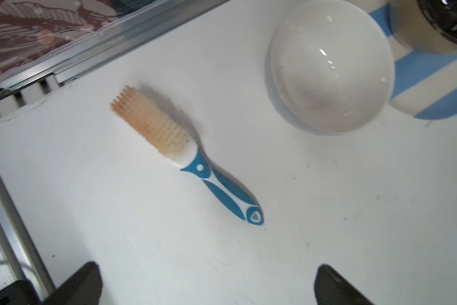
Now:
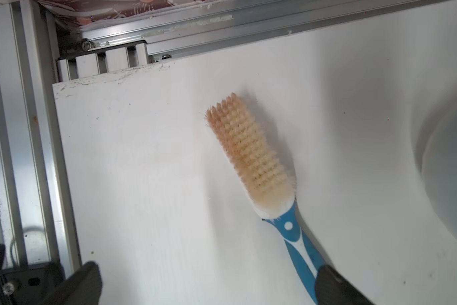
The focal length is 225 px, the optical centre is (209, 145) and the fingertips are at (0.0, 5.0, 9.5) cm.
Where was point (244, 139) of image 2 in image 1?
[143, 114]
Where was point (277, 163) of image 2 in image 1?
[172, 123]
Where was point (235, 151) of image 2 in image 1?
[139, 125]
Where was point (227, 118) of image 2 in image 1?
[127, 104]
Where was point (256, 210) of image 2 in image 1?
[174, 165]
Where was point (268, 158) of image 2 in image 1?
[164, 122]
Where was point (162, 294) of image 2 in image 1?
[124, 264]
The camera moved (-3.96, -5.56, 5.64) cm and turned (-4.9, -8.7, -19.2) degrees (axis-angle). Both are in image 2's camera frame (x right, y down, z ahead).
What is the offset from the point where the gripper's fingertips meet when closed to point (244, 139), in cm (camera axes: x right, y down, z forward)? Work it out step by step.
Match in image 1: (143, 114)
Lens distortion: small
Corrected for the turn = (143, 114) rotated by (4.9, 8.7, 19.2) degrees = (194, 81)
Shift in y = 81 - 139 = -58 px
Pixels from centre = 81 - 145 = -64 px
Depth = (focal length * move down - pixels from centre * move ahead) / shift = (225 * (-5.56) - (-64) * 5.64) / (-58) = (-1251 - (-360.96)) / (-58) = -890.04 / (-58) = 15.3 cm
Right of the camera = (x - centre x) * depth / focal length = (244 - 209) * 15.3 / 225 = 2.4 cm
Down from the camera = (y - centre y) * depth / focal length = (139 - 145) * 15.3 / 225 = -0.4 cm
From the fingertips = (right, down, depth) - fingertips = (2.4, -0.4, 15.3) - (0.0, 5.0, 9.5) = (2.4, -5.4, 5.8) cm
Between the fingers? no
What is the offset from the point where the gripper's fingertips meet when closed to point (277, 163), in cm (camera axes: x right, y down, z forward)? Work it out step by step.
Match in image 1: (172, 123)
Lens distortion: small
Corrected for the turn = (172, 123) rotated by (4.9, 8.7, 19.2) degrees = (218, 99)
Shift in y = 99 - 163 = -64 px
Pixels from centre = 99 - 145 = -46 px
Depth = (focal length * move down - pixels from centre * move ahead) / shift = (225 * (-5.56) - (-46) * 5.64) / (-64) = (-1251 - (-259.44)) / (-64) = -991.56 / (-64) = 15.5 cm
Right of the camera = (x - centre x) * depth / focal length = (277 - 209) * 15.5 / 225 = 4.7 cm
Down from the camera = (y - centre y) * depth / focal length = (163 - 145) * 15.5 / 225 = 1.2 cm
From the fingertips = (right, down, depth) - fingertips = (4.7, 1.2, 15.5) - (0.0, 5.0, 9.5) = (4.7, -3.8, 6.0) cm
Between the fingers? no
